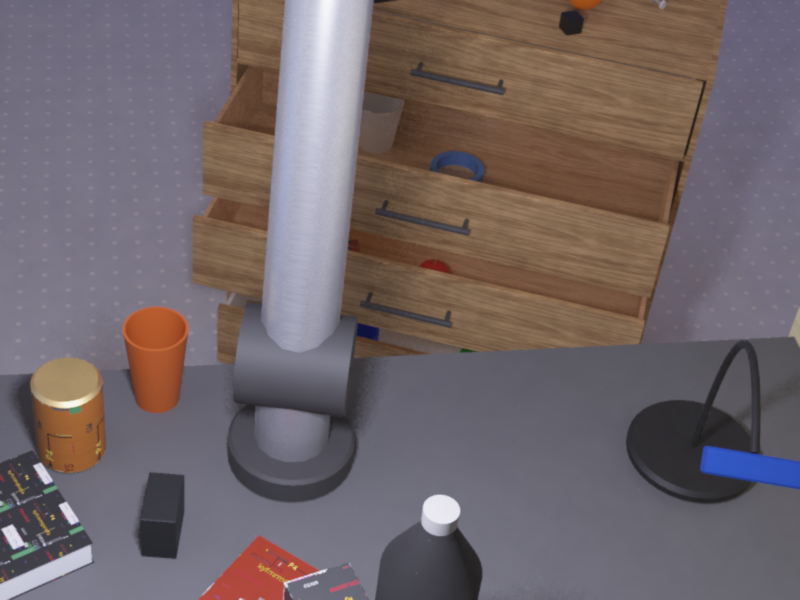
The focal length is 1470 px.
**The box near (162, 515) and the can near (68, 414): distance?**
15 cm

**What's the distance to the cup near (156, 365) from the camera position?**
160 cm

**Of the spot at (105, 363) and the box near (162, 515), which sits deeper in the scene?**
The spot at (105, 363)

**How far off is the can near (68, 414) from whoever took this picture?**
152 cm

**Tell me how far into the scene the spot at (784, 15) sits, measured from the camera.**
415 cm

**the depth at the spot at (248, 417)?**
163 cm

